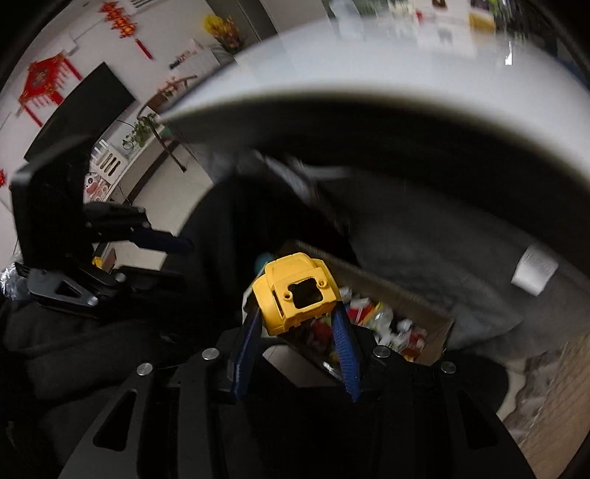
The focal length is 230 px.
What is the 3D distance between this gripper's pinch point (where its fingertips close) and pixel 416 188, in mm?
140

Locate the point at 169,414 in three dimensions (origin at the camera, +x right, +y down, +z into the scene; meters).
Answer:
(-0.041, 0.052, 0.052)

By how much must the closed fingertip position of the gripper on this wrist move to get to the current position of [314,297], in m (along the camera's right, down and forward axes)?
(0.007, -0.016, -0.020)

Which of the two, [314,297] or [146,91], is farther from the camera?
[146,91]

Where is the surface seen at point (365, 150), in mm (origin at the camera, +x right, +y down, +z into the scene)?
(54, -83, 159)

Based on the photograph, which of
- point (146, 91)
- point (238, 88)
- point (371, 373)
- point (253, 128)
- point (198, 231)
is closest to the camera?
point (371, 373)

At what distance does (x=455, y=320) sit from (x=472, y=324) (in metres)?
0.043

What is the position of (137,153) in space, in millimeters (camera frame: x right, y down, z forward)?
(-1665, -1072, 1759)

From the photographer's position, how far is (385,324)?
54.7 cm

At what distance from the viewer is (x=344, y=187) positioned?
24.0 cm

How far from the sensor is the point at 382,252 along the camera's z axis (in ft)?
1.160

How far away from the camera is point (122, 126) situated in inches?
59.27

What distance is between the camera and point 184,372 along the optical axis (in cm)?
6.1

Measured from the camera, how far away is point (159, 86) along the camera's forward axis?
158.7 centimetres

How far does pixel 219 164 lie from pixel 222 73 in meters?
0.190

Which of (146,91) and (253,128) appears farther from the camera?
(146,91)

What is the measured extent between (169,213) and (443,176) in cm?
185.3

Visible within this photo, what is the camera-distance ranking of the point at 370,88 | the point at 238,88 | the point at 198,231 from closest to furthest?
the point at 370,88 < the point at 238,88 < the point at 198,231

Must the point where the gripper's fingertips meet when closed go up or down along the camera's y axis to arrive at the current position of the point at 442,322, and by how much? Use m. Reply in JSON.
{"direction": "down", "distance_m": 0.093}

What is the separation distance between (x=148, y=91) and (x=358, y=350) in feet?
9.194

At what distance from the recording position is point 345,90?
11.0 cm

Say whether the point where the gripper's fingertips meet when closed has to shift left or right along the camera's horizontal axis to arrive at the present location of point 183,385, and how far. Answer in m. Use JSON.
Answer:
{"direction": "left", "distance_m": 0.036}

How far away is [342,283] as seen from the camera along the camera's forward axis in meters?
0.605

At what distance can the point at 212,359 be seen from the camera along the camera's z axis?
0.227 ft

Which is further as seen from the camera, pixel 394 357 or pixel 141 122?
pixel 141 122

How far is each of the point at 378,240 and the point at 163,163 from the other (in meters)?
2.623

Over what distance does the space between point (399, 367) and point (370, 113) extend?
0.456 feet
